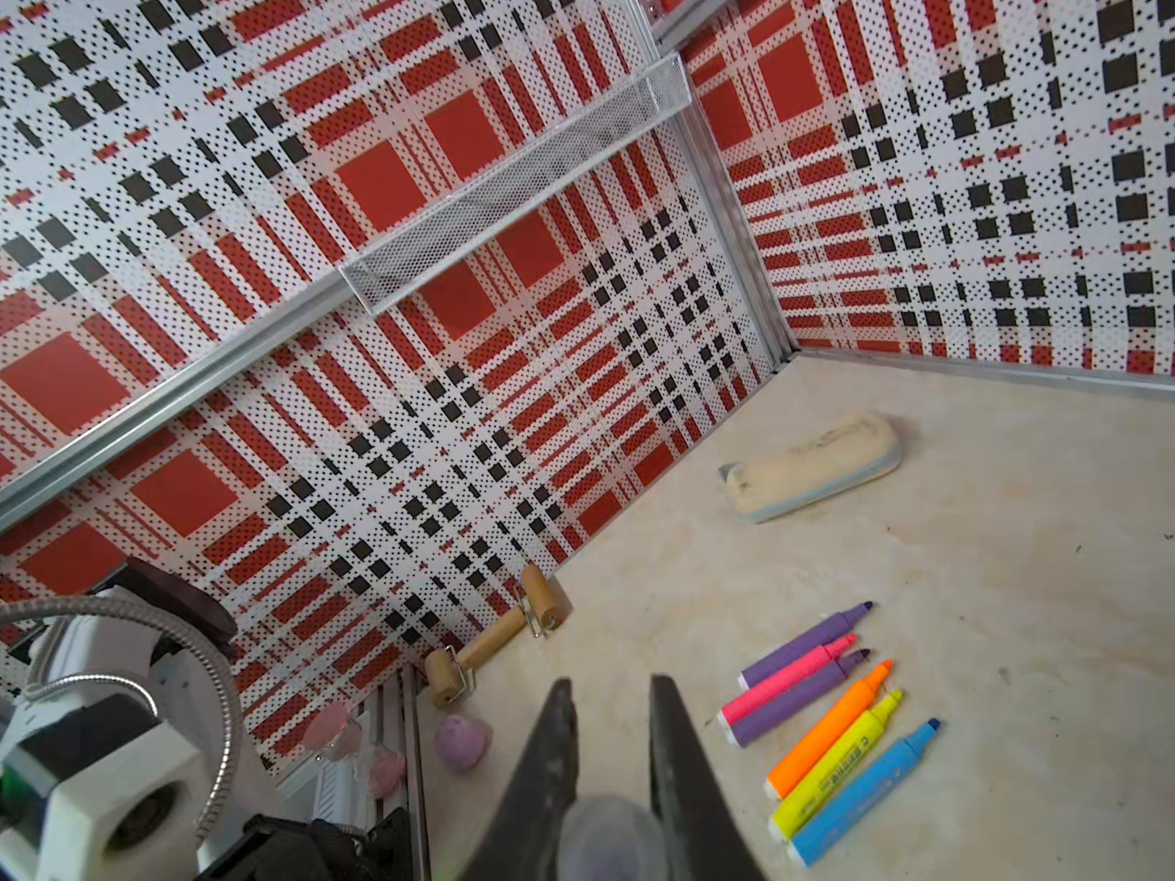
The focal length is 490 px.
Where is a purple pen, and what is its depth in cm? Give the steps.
Pixel: (837, 625)
Edges: (738, 681), (872, 605)
Size in the image = √((872 − 738)² + (681 − 605)²) = 154 px
True size ≈ 12.3 cm
Depth = focal length × true size ÷ size in the image = 490 × 12.3 ÷ 154 = 39.1 cm
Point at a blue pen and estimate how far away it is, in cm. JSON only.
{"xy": [876, 781], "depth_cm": 30.8}
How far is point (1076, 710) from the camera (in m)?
0.29
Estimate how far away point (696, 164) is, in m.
0.71
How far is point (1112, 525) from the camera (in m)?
0.36
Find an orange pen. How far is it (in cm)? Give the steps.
Pixel: (856, 702)
Edges: (768, 795), (892, 661)
Size in the image = √((892 − 768)² + (795 − 661)²) = 183 px
True size ≈ 12.5 cm
Depth = focal length × true size ÷ size in the image = 490 × 12.5 ÷ 183 = 33.5 cm
